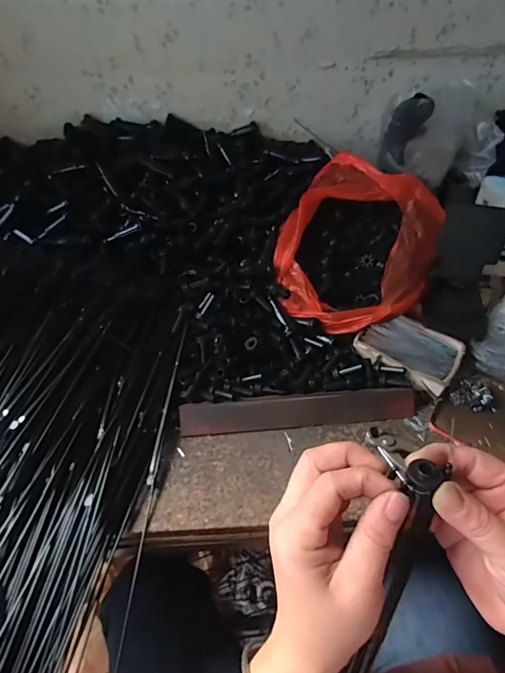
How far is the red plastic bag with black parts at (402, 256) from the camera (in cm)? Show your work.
Edge pixels: (386, 173), (329, 334)
Physical size ≈ 23.9 cm
Size in pixels = √((386 - 329)² + (334 - 173)²) = 171 px
Focal length ≈ 420 px
Depth = focal length × physical size / size in pixels = 420 × 23.9 / 171 = 58.7 cm
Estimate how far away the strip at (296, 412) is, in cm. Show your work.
Edge pixels: (179, 421), (414, 402)
Physical size ≈ 29.0 cm
Size in pixels = √((414 - 179)² + (421 - 402)²) = 236 px
Depth = focal length × physical size / size in pixels = 420 × 29.0 / 236 = 51.6 cm
